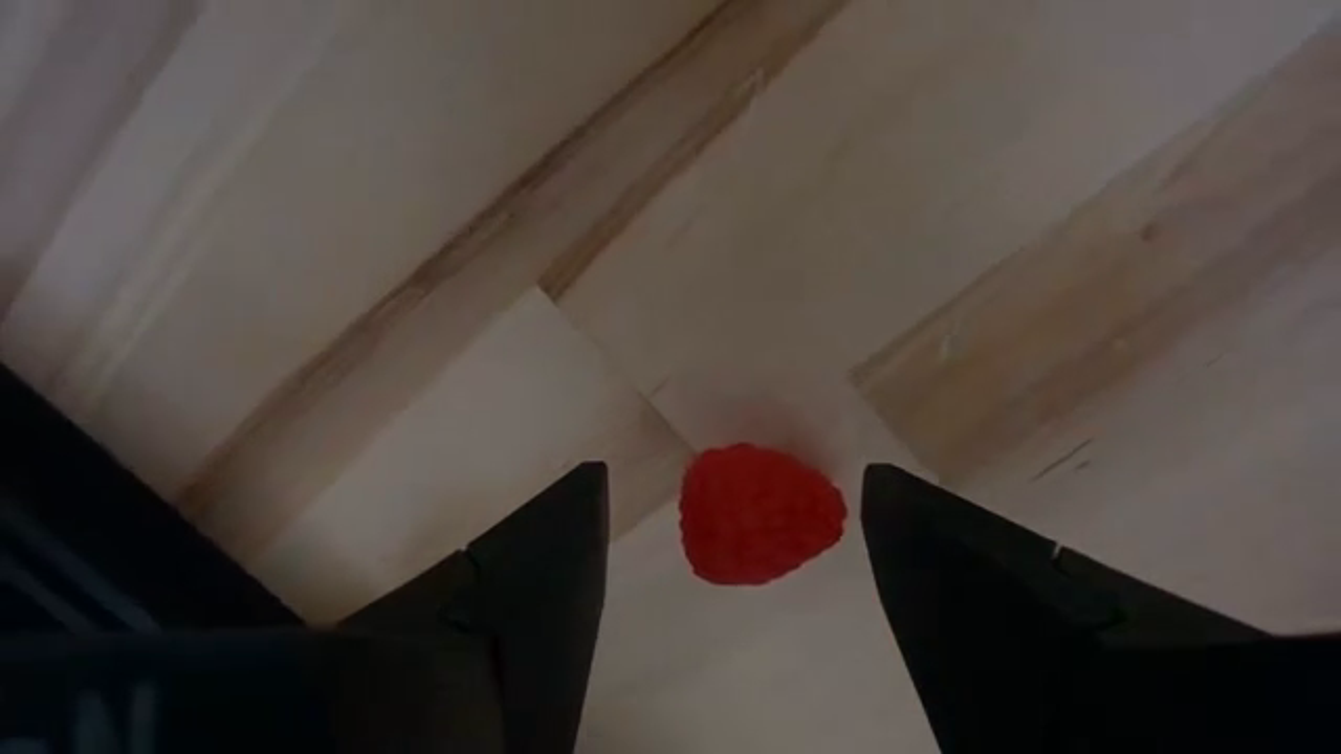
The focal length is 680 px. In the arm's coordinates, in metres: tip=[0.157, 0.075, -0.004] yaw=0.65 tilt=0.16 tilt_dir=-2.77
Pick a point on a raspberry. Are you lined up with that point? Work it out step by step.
Raspberry: at (763, 514)
Where the gripper would land: (737, 501)
Error right in the image ≈ 0.004 m
Error up in the image ≈ 0.000 m
Image right, in the arm's axes = (cos(yaw), sin(yaw)) = (cos(0.65), sin(0.65)) = (0.796, 0.605)
Image up, in the arm's axes = (-sin(yaw), cos(yaw)) = (-0.605, 0.796)
Move = error right * image right + error up * image up = 0.004 * (0.796, 0.605) + 0.000 * (-0.605, 0.796) = (0.003, 0.002) m
New position = tip + move = (0.157, 0.075) + (0.003, 0.002) = (0.160, 0.077) m
Distance to move = sqrt(0.003^2 + 0.002^2) = 0.004 m
Lined up (within 0.02 m)? 0.004 < 0.02, so yes
